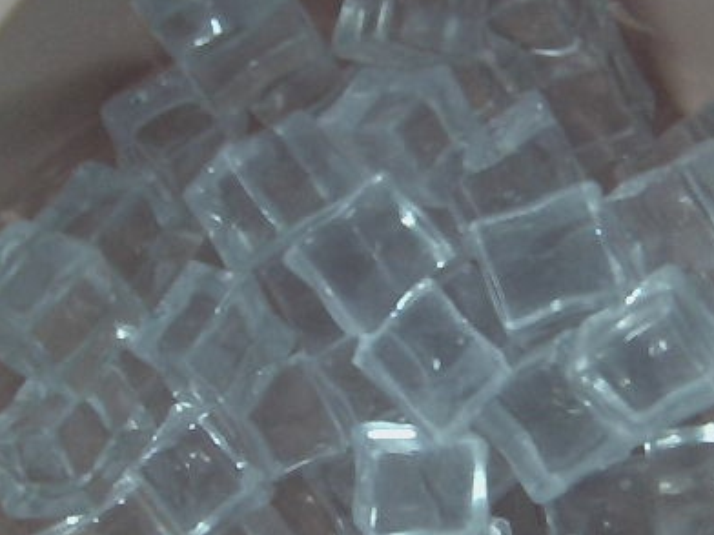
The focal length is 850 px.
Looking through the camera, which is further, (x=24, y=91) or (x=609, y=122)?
(x=609, y=122)

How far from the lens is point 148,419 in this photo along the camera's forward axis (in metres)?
0.154

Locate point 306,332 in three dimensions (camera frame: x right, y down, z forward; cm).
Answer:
(-1.0, 1.2, 16.3)

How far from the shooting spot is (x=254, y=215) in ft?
0.512

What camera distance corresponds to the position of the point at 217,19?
0.488 feet

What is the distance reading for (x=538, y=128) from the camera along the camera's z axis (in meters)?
0.160

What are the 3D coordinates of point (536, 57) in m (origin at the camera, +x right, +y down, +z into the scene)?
(0.033, -0.039, 0.159)

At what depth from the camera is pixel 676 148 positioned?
170 millimetres

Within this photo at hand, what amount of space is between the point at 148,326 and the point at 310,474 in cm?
4.3

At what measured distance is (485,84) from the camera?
0.521ft

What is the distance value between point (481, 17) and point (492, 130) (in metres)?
0.020

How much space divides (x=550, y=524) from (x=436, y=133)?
3.13 inches

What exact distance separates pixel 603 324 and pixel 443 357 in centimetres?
3.0

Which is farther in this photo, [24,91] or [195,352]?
[195,352]

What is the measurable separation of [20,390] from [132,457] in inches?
0.91

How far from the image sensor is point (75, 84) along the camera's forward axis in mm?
139

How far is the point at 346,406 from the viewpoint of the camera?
16.2 cm

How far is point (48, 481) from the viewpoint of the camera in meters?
0.147

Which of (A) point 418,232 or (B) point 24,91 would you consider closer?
(B) point 24,91

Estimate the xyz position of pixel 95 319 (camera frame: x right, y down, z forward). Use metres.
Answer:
(-0.046, 0.009, 0.148)

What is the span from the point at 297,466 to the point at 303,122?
0.065 meters
